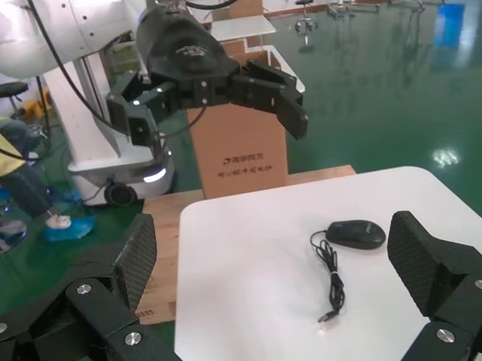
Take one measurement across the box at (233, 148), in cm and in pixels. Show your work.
Real span ≈ 39.6 cm
Edge pixels: (196, 155), (285, 140)
Span in pixels = √((285 − 196)² + (155 − 140)²) = 90 px
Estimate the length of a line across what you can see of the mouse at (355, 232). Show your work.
Real span ≈ 5.2 cm
Edge pixels: (355, 220), (355, 248)
Span in pixels = 248 − 220 = 28 px
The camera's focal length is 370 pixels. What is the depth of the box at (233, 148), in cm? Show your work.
Distance from the camera = focal length × real span / span in pixels = 370 × 39.6 / 90 = 162.8 cm
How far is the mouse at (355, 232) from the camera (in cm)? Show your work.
Distance from the camera = focal length × real span / span in pixels = 370 × 5.2 / 28 = 68.7 cm
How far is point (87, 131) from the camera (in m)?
2.134
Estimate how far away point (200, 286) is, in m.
0.632
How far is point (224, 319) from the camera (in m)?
0.570
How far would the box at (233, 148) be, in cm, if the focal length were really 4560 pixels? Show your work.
Distance from the camera = focal length × real span / span in pixels = 4560 × 39.6 / 90 = 2006.4 cm
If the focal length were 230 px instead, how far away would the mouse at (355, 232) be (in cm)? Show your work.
Distance from the camera = focal length × real span / span in pixels = 230 × 5.2 / 28 = 42.7 cm
